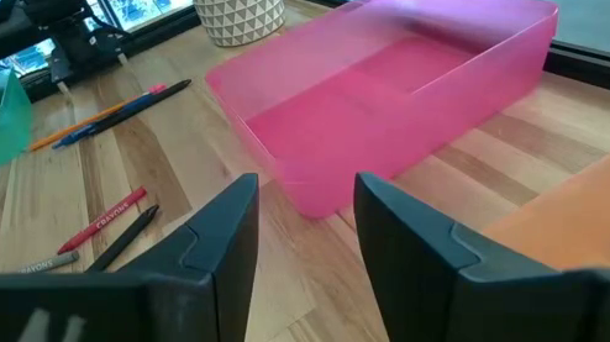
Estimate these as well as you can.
If the centre marker had to be moved to sit on the red crayon, should the marker go left or right? Answer: left
Would a small pan to the right move the red crayon closer to the edge of the picture? Answer: yes
